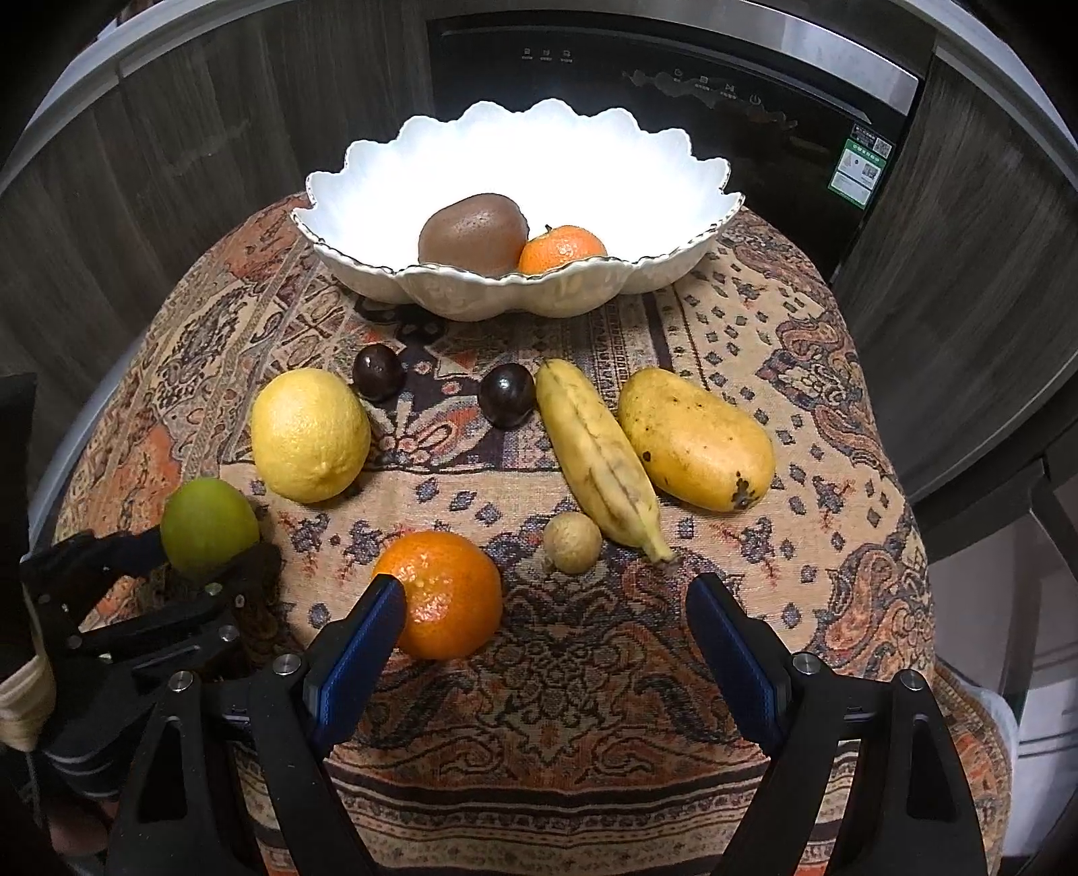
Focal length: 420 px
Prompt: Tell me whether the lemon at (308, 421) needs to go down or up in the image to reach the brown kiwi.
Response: Up.

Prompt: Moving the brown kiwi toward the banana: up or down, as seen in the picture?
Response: Down.

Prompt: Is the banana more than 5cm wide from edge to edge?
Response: No.

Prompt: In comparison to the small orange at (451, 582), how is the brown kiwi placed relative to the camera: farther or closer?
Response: Farther.

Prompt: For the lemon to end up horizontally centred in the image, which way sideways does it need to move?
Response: Right.

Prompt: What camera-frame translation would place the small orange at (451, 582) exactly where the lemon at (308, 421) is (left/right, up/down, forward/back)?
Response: 6.0cm left, 5.4cm up and 1.4cm forward.

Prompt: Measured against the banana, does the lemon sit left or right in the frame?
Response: Left.

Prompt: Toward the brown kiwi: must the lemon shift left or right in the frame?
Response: Right.

